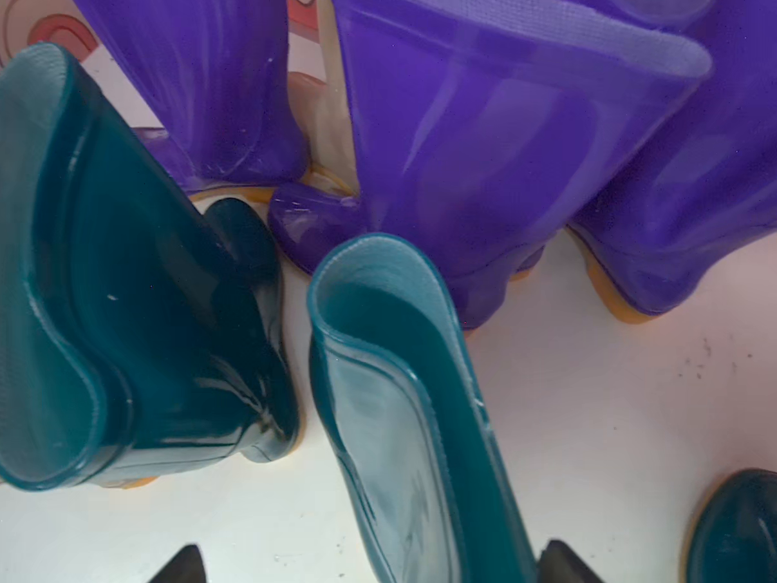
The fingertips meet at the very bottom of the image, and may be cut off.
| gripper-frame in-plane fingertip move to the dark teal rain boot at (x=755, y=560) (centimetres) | 26 to the right, 19 down |
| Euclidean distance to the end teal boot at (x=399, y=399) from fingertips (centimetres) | 6 |
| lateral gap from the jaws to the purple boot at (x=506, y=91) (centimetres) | 6 to the right |
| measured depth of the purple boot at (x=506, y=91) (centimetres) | 21 |
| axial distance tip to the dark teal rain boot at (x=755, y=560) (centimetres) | 14 |
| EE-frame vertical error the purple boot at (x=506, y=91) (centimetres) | 9 up |
